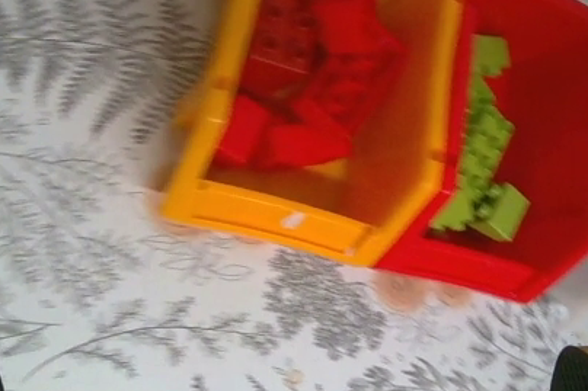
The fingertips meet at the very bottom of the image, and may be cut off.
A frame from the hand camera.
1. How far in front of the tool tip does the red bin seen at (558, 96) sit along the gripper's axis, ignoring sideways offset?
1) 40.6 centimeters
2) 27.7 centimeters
2) 27.7 centimeters
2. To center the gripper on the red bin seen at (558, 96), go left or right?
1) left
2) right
2) right
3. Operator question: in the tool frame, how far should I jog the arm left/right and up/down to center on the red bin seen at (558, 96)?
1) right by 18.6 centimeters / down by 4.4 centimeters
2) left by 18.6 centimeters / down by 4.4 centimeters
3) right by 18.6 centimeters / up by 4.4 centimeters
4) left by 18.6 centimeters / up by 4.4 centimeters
1) right by 18.6 centimeters / down by 4.4 centimeters
